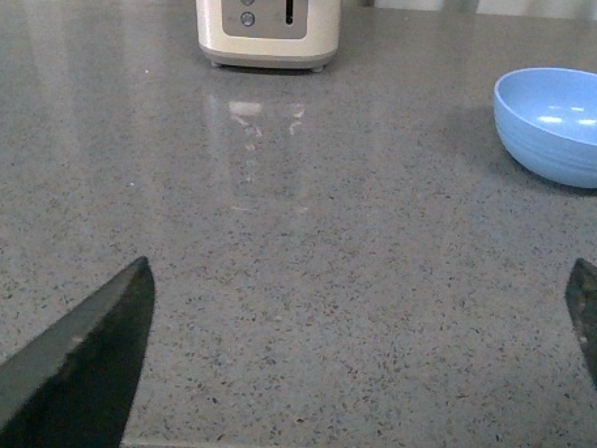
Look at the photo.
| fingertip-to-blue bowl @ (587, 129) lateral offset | right 226 mm |
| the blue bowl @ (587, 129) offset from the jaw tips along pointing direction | 312 mm |
